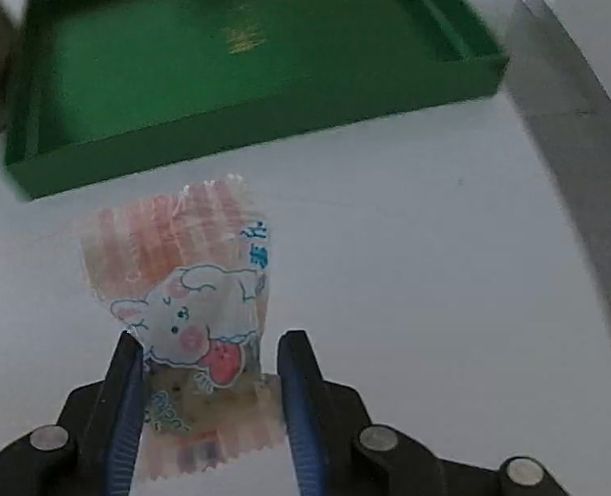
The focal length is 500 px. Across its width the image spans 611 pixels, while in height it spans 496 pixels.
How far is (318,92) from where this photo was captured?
0.810 ft

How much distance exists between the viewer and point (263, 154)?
26.7 cm

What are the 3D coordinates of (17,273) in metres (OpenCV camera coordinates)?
(-0.154, 0.016, 0.234)

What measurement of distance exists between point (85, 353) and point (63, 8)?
0.929ft

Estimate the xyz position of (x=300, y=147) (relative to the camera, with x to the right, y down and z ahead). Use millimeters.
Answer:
(-2, -55, 269)

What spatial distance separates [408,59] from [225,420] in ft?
0.864

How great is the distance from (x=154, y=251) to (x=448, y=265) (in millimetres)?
166

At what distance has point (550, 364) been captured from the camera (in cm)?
21.7

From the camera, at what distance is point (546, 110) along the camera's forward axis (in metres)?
1.260

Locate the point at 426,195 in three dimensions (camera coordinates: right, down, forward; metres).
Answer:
(0.065, -0.027, 0.257)

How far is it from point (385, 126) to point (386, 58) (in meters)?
0.057

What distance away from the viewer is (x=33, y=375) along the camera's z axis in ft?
0.692

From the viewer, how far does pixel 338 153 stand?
10.53 inches

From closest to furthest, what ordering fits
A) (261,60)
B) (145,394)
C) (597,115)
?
1. (145,394)
2. (261,60)
3. (597,115)

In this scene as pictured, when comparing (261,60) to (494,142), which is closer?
(494,142)

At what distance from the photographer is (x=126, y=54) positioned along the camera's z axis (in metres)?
0.301

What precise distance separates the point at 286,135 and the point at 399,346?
0.422 feet

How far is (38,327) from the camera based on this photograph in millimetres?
222

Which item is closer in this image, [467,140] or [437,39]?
[467,140]

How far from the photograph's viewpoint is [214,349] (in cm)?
10.5

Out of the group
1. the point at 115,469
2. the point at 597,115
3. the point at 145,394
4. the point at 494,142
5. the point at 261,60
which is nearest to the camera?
the point at 115,469

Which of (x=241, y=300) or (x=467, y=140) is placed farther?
(x=467, y=140)

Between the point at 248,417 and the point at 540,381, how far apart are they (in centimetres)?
16.8
